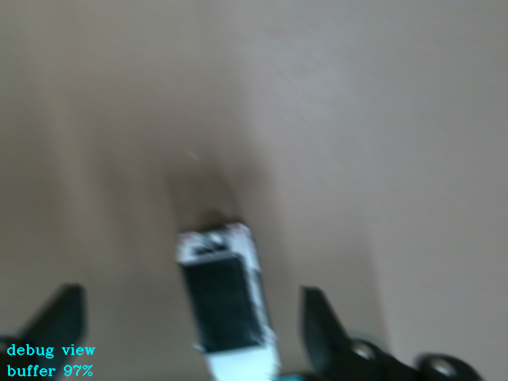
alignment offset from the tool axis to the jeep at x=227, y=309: 1.5 centimeters to the right, 4.7 centimeters down
